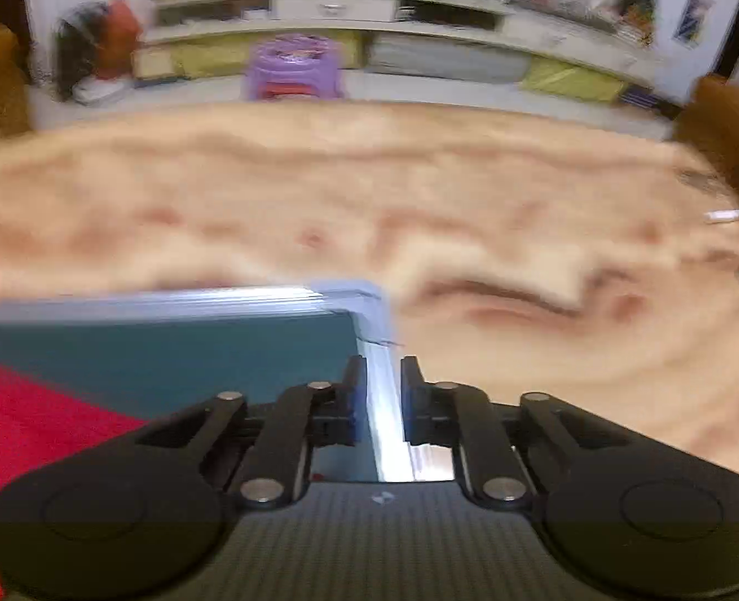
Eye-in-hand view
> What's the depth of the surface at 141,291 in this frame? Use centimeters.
25.4 centimeters
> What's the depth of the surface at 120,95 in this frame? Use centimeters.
130.9 centimeters
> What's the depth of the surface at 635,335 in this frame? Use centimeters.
26.4 centimeters
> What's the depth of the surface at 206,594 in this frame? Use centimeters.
3.8 centimeters
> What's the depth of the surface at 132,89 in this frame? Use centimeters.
133.2 centimeters
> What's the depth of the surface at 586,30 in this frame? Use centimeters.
132.2 centimeters
